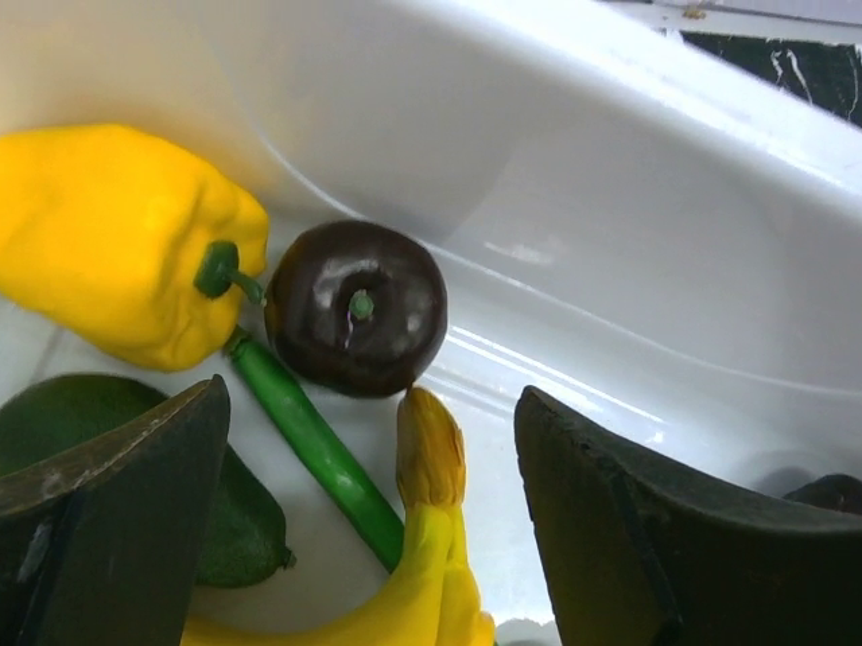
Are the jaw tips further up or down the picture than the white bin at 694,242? Down
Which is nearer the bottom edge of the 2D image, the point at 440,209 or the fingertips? The fingertips
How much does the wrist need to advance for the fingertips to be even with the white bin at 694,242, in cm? 2.8 cm
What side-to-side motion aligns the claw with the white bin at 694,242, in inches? Right: 3.2 in
